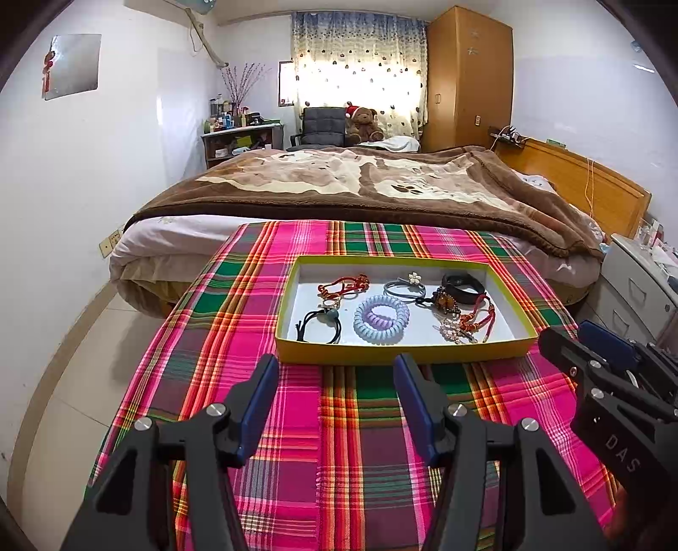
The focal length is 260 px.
In this photo, of the spot at pixel 246,507 and the spot at pixel 243,444, the more distant one is the spot at pixel 246,507.
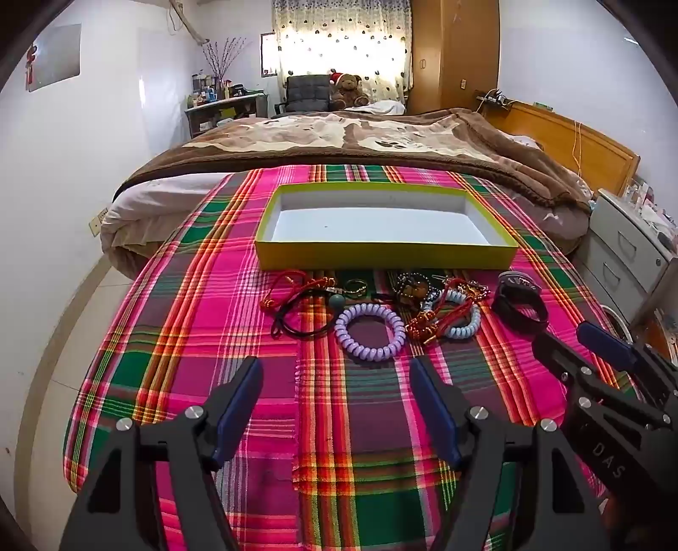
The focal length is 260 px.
In this photo, of the spot at pixel 524,427 and the spot at pixel 449,183, the more distant one is the spot at pixel 449,183.
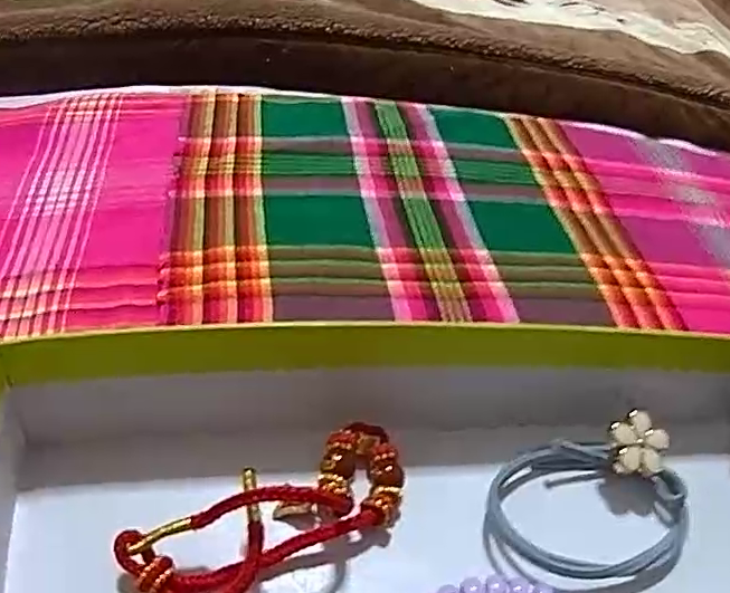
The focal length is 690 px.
In this photo, of the spot at pixel 439,309 and the spot at pixel 144,516, the more distant one is the spot at pixel 439,309.
